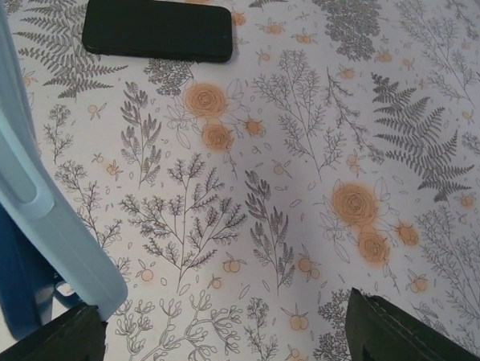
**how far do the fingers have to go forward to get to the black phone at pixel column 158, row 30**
0.312 metres

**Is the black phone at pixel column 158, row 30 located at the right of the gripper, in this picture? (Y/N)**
N

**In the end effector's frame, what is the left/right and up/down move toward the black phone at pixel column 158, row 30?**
left 0.079 metres / up 0.074 metres

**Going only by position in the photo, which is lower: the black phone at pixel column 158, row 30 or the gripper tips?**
the gripper tips

